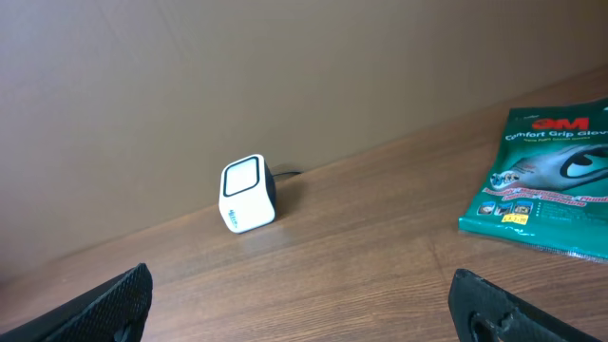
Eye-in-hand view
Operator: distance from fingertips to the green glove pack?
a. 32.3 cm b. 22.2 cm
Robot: a. 32.3 cm
